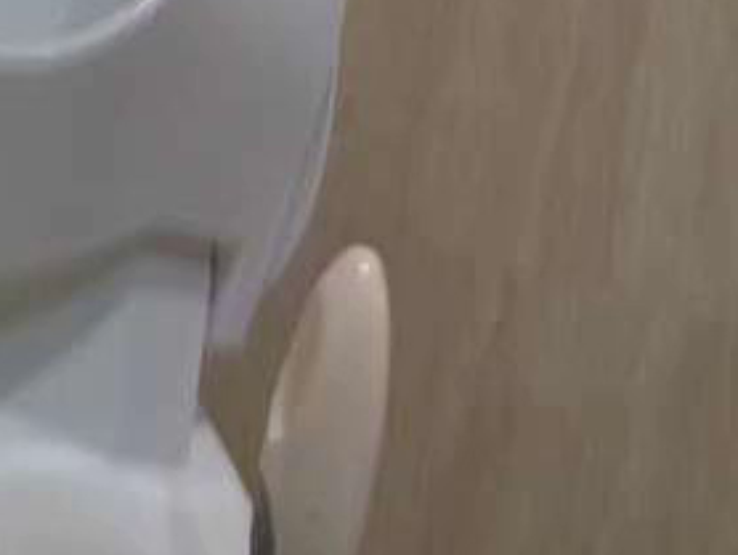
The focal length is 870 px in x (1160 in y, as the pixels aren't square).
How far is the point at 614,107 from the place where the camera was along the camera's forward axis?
641mm

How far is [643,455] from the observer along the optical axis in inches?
23.83

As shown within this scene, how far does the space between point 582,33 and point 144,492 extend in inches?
16.68

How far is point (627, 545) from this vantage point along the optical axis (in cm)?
60.3

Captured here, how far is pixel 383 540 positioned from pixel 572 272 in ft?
0.707

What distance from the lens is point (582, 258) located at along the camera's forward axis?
641 millimetres

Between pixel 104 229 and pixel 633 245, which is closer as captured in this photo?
pixel 104 229

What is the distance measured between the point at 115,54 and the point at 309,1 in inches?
4.05

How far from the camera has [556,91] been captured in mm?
665

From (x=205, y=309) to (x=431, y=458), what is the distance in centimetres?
30.9

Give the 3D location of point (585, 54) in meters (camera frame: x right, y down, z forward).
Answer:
(0.151, -0.118, 0.657)

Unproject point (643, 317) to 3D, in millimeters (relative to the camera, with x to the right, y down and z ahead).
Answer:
(183, 22, 616)

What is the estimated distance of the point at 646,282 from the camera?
618 mm

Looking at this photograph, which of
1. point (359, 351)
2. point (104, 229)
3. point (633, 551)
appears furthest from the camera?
point (633, 551)

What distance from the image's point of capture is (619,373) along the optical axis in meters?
0.620

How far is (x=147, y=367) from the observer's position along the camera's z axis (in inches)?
15.71

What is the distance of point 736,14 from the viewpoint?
1.994ft

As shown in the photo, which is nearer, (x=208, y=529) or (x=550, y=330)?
(x=208, y=529)

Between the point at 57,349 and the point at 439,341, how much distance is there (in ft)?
1.239

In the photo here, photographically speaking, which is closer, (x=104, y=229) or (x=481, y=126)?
(x=104, y=229)

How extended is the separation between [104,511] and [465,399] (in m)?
0.359

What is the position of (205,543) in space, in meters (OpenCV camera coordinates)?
(-0.080, 0.097, 0.403)

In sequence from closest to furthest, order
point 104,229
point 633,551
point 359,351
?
1. point 359,351
2. point 104,229
3. point 633,551
